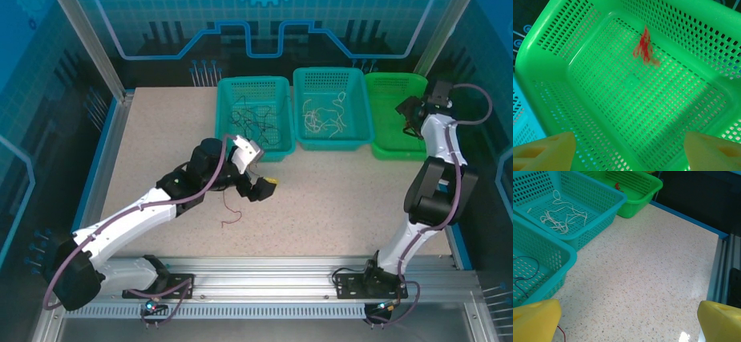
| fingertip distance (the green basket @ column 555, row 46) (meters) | 0.274 |
